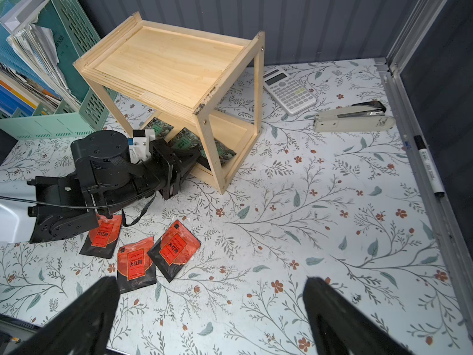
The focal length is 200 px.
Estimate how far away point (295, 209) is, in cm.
40.0
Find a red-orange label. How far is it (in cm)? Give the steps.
Position in the image: (177, 244)
Opposite edges: (164, 258), (182, 239)
Size in pixels = √((182 - 164)² + (258 - 239)²) = 26 px
Actual size ≈ 5.0 cm
Distance = focal length · actual size / size in pixels = 200 · 5.0 / 26 = 38.5 cm
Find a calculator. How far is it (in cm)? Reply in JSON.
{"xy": [291, 95], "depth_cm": 52.7}
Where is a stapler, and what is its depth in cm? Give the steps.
Position in the image: (360, 117)
Opposite edges: (354, 104), (355, 131)
Size in pixels = √((355 - 354)² + (131 - 104)²) = 27 px
Actual size ≈ 5.9 cm
Distance = focal length · actual size / size in pixels = 200 · 5.9 / 27 = 43.7 cm
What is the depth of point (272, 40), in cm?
59.1
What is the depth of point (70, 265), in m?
0.433
